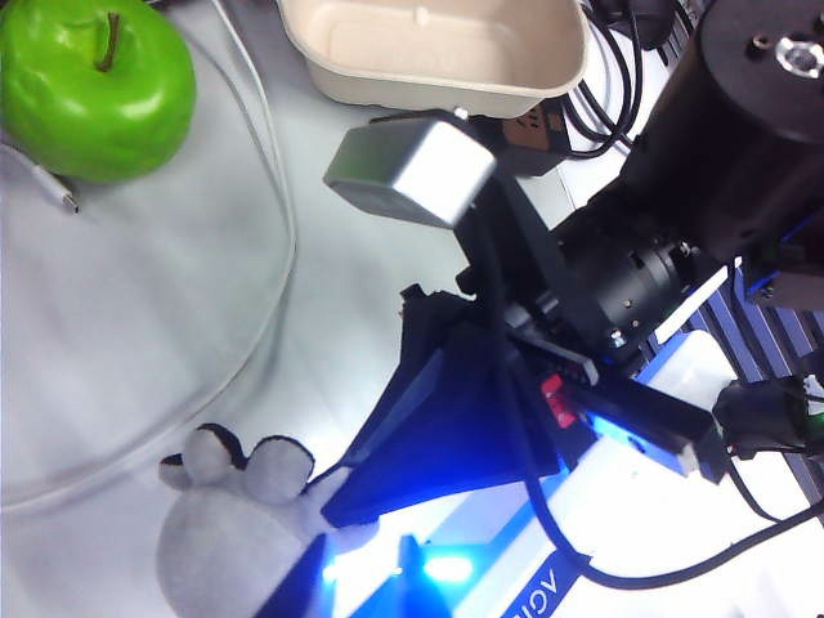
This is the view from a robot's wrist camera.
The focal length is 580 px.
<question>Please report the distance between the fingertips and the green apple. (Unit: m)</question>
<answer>Roughly 0.229m.</answer>
